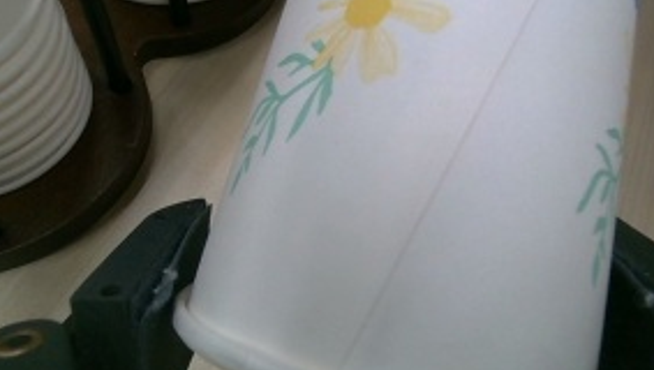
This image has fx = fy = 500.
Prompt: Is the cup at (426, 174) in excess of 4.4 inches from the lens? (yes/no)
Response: No

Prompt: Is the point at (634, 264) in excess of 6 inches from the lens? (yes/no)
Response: No

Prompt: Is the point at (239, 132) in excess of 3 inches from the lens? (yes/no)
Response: Yes

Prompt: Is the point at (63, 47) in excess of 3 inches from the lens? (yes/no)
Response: Yes

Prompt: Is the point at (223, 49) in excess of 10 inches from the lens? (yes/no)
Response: No

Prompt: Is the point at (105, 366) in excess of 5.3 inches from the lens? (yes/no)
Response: No

